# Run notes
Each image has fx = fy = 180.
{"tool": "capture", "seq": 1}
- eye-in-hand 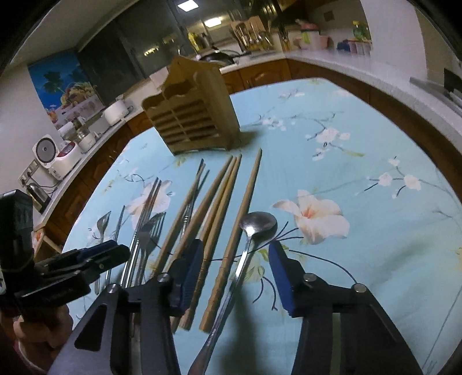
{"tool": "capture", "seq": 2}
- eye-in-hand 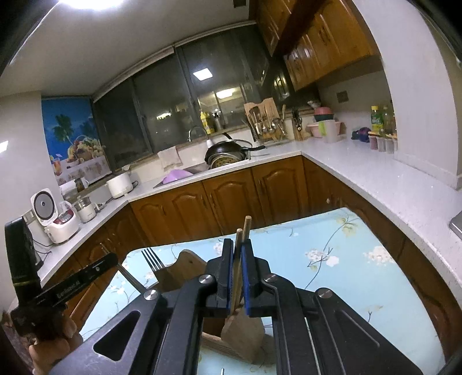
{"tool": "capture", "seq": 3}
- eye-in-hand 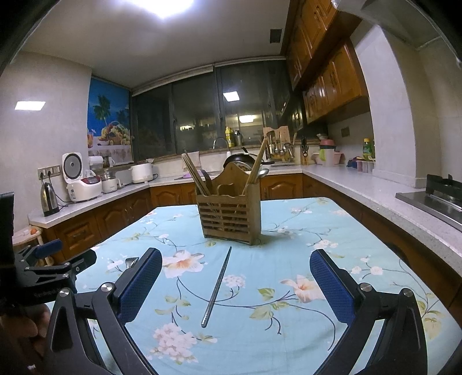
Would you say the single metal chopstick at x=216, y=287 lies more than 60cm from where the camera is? no
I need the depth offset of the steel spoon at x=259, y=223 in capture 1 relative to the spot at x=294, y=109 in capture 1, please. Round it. -15cm
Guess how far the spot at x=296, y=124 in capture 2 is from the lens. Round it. 135cm
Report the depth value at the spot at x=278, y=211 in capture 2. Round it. 128cm
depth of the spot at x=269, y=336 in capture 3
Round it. 16cm
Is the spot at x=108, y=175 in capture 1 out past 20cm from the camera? yes
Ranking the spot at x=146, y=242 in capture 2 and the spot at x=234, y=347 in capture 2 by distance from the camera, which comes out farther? the spot at x=146, y=242 in capture 2
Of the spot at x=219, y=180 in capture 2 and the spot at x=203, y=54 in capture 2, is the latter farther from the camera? yes
